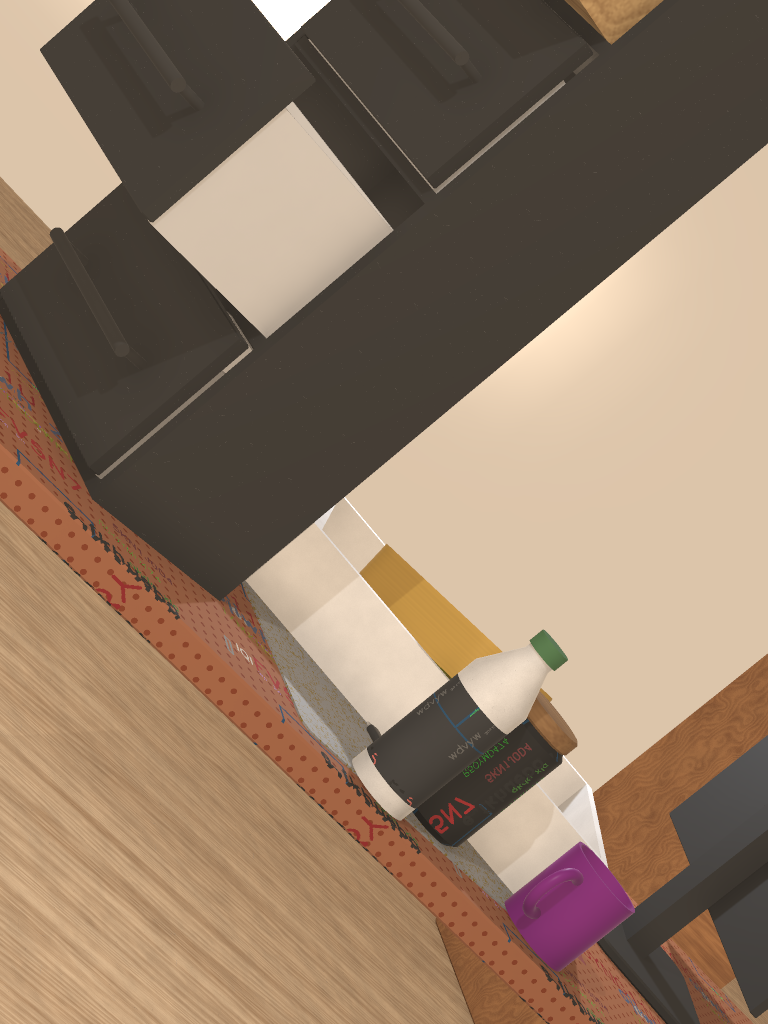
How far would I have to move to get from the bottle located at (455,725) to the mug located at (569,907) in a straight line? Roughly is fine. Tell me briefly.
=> Just about 0.2 m.
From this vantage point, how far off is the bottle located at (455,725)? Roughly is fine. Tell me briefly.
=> It's about 1.6 m away.
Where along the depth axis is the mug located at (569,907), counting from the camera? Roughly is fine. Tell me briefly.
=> Looks like 1.7 m.
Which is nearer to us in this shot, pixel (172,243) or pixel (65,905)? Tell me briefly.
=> The nearer one is pixel (172,243).
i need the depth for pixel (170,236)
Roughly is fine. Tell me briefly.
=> Depth: 1.4 m.
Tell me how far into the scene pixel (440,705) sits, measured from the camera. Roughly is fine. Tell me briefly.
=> Pixel (440,705) sits about 1.6 m away.
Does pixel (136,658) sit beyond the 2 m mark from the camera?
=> yes
